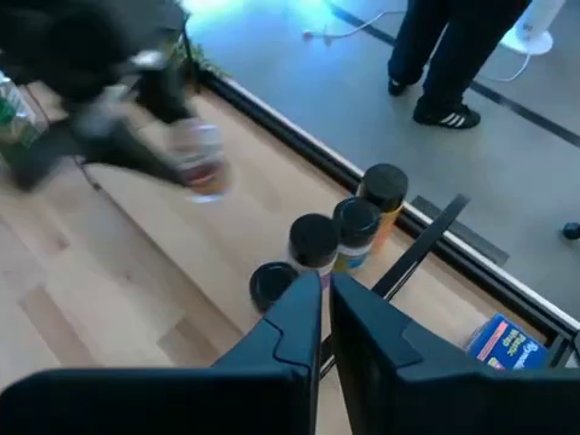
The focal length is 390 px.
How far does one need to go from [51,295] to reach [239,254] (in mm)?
235

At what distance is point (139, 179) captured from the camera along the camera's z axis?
50.9cm

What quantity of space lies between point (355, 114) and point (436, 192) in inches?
20.36

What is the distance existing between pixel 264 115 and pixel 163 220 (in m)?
0.249

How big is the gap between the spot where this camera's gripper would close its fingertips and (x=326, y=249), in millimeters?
228

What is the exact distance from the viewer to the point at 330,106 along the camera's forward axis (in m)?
1.789

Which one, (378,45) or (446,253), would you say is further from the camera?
(378,45)

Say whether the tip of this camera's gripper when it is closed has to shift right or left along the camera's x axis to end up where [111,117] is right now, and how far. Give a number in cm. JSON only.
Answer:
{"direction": "left", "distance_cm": 12.6}

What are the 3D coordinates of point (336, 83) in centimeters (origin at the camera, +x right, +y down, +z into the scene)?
(22.3, -64.2, 187.9)

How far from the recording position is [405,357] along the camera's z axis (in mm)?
60

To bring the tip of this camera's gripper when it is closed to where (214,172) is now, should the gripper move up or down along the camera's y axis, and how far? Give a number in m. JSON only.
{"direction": "up", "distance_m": 0.057}

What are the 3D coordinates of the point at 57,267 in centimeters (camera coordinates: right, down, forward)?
(-29.2, 6.3, 48.6)

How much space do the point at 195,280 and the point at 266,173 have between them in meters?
0.171

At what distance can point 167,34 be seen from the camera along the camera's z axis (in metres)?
0.283

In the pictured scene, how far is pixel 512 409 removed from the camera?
0.035 metres

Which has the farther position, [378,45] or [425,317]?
[378,45]

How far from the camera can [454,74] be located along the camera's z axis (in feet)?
5.030

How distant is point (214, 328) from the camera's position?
0.451m

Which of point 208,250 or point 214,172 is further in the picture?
point 208,250

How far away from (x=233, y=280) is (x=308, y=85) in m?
1.605

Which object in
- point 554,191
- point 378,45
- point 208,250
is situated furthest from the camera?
point 378,45

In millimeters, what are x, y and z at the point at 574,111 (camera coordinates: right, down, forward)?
(1323, -492, 1803)

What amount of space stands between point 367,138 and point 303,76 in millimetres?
488

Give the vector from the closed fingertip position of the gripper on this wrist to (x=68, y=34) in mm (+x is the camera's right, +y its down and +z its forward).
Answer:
(-144, -129, 124)

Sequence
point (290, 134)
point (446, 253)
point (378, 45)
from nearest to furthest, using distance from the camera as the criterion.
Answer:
1. point (446, 253)
2. point (290, 134)
3. point (378, 45)

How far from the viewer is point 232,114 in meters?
0.637

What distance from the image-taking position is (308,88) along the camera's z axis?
1855mm
